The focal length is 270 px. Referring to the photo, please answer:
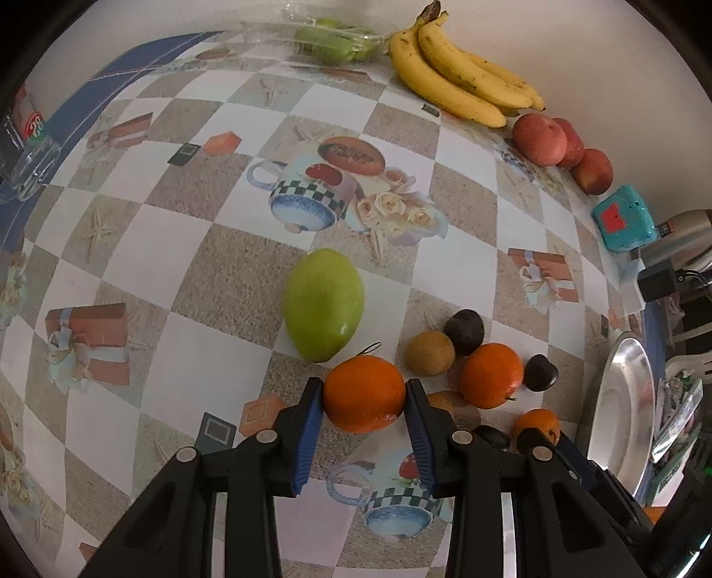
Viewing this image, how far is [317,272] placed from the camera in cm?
11.9

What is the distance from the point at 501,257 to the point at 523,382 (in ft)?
0.321

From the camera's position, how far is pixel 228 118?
0.168m

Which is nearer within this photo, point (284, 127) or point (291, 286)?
point (291, 286)

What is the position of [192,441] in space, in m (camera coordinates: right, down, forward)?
(-0.090, 0.069, 0.114)

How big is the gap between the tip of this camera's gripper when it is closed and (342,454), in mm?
42

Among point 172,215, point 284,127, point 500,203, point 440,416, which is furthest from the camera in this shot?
point 500,203

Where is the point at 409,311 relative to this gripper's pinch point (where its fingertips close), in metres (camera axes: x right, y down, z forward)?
(0.030, -0.036, 0.033)

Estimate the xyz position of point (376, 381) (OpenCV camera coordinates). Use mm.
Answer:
(6, 27, 104)

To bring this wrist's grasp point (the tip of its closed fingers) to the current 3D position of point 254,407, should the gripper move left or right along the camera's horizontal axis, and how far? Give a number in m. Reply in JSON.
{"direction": "left", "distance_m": 0.055}

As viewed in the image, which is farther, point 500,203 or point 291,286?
point 500,203

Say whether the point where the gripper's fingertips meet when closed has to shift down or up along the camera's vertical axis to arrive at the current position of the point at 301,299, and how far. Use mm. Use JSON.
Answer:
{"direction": "up", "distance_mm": 40}

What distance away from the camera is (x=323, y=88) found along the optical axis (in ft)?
0.656

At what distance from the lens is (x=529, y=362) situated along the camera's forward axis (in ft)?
0.550

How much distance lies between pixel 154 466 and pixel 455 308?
0.211m

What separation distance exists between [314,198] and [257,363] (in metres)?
0.109

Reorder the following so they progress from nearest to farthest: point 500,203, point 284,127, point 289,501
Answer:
1. point 289,501
2. point 284,127
3. point 500,203

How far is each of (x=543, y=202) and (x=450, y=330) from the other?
0.215 meters

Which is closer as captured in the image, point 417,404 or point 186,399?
point 417,404

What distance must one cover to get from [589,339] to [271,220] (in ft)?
1.007

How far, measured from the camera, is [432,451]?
0.229 feet

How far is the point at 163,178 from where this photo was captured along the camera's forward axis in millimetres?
145

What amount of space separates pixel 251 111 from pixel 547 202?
1.038 feet

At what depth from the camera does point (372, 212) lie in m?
0.174

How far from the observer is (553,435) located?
13.6 centimetres

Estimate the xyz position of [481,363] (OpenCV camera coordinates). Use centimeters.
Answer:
(6.5, 2.7, 13.5)

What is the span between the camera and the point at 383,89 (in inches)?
8.69
